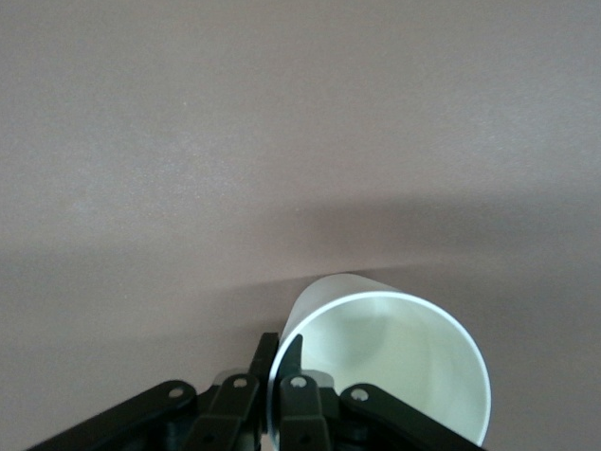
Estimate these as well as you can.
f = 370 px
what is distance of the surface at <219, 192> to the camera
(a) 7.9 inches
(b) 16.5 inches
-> a
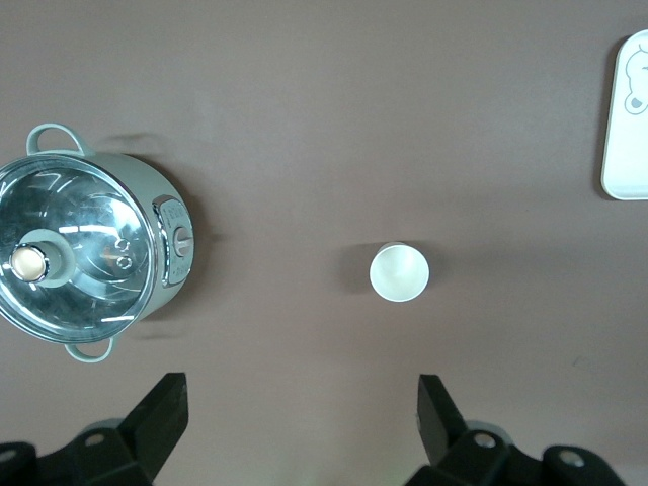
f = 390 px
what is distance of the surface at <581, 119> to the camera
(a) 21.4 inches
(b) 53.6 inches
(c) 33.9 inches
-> a
